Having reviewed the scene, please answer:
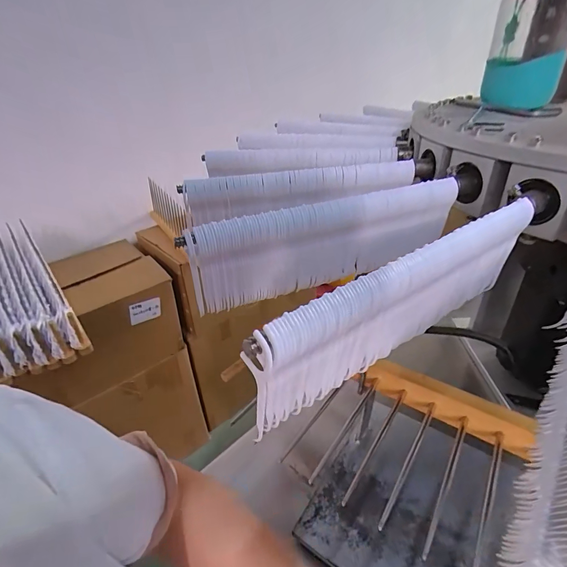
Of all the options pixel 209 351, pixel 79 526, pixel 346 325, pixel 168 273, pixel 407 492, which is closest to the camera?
pixel 346 325

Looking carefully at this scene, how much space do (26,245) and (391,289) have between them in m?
1.074

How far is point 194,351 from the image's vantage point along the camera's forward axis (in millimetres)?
1249

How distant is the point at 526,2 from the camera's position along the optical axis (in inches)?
14.28

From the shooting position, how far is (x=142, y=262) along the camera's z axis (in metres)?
1.086

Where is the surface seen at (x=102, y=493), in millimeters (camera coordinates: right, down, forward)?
(-117, 136, 226)

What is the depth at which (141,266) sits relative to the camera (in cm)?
106.9

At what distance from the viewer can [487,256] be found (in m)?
0.225

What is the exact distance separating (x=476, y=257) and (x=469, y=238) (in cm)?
1.7

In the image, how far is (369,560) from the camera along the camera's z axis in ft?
1.045

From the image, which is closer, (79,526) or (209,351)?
(79,526)

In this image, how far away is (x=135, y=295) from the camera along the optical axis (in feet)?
3.215

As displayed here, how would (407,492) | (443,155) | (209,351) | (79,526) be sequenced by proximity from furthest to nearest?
(209,351) → (407,492) → (443,155) → (79,526)

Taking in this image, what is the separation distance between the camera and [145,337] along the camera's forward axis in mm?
1054

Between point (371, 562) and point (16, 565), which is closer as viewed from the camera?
point (16, 565)

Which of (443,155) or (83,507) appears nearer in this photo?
(83,507)

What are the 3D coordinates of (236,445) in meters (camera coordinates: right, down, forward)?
(-0.061, 0.207, 0.448)

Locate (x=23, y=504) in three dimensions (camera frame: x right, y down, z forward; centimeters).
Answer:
(-12.9, 10.9, 17.3)

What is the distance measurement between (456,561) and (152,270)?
0.964m

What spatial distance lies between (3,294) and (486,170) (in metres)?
0.919

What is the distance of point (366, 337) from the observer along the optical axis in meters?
0.180

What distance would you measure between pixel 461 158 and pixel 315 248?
14.2 centimetres

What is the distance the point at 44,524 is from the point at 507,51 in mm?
590
